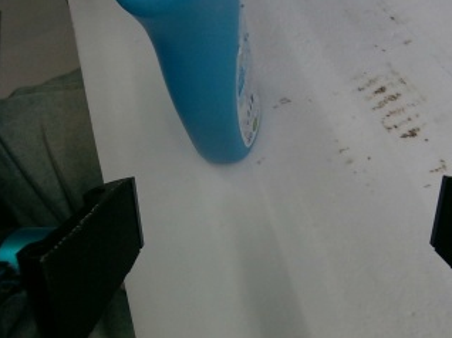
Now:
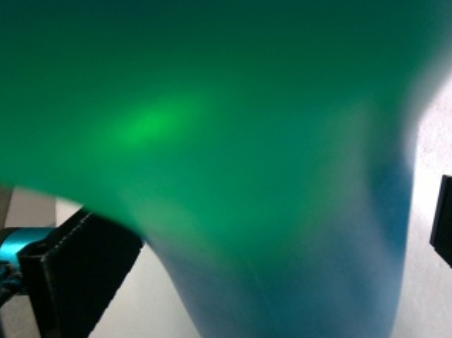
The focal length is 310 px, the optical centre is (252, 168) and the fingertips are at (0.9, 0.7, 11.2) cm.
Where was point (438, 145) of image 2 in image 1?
[336, 44]
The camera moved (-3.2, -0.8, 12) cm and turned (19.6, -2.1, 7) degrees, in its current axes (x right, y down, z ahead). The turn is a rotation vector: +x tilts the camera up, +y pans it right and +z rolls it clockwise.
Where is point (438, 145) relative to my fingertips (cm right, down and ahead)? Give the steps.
In image 1: (336, 44)
Lens distortion: small
Corrected for the turn = (336, 44) rotated by (-19.6, 2.1, -7) degrees = (333, 146)
Parallax in x = 333 − 438 = -105 px
Pixels from centre = 333 − 252 = 81 px
Depth = (focal length × move right − pixels from centre × move ahead) / parallax = (310 × (-3.2) − 81 × 12) / (-105) = (-992 − 972) / (-105) = -1964 / (-105) = 18.7 cm
Right of the camera = (x − centre x) × depth / focal length = (438 − 252) × 18.7 / 310 = 11.2 cm
Down from the camera = (y − centre y) × depth / focal length = (145 − 168) × 18.7 / 310 = -1.4 cm
Offset = (right, down, depth) − fingertips = (11.2, -1.4, 18.7) − (0.9, 0.7, 11.2) = (10.3, -2.1, 7.5) cm
Between the fingers? no
